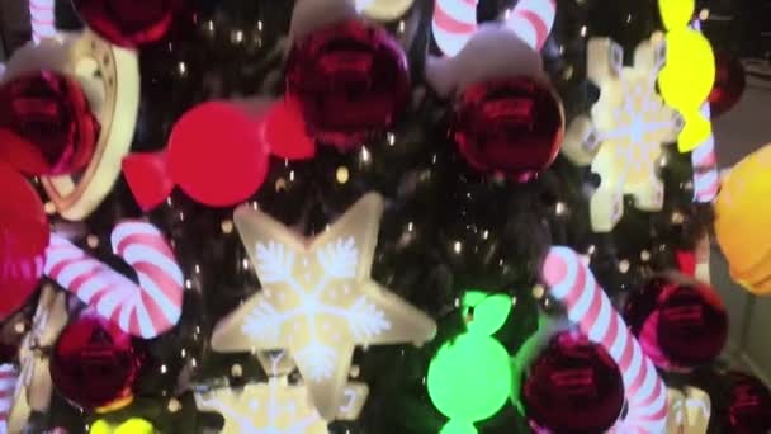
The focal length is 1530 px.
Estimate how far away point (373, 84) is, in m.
1.742
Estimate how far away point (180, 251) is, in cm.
193.0
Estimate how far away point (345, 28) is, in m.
1.766
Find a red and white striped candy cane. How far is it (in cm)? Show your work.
Position in the image: (117, 288)
Endpoints: (46, 251), (181, 301)
Span in the image = √((181 - 46)² + (301 - 251)²) = 144 px
Real span ≈ 18.0 cm
Distance = focal length × real span / span in the image = 1530 × 18.0 / 144 = 191.2 cm
